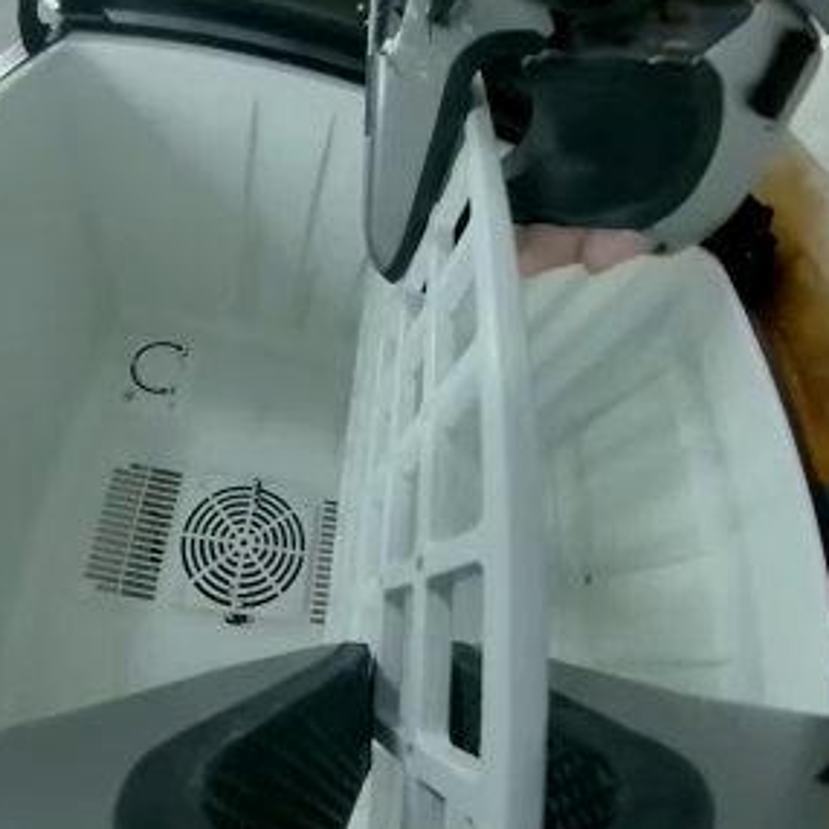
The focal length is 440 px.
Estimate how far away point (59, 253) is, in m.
0.21
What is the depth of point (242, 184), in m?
0.23
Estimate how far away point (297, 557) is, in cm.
29.7
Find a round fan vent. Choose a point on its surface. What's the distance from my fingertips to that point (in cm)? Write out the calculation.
Where the fingertips would meet: pixel (435, 644), depth ≈ 11.0 cm
Round fan vent: pixel (244, 540), depth ≈ 28.8 cm
Forward = object depth − fingertip depth = 28.8 − 11.0 = 17.8 cm
Right of the fingertips ≈ -11.9 cm
Down from the fingertips ≈ 1.4 cm
Total distance = √(forward² + right² + down²) = √(17.8² + (-11.9)² + 1.4²) = 21.5 cm
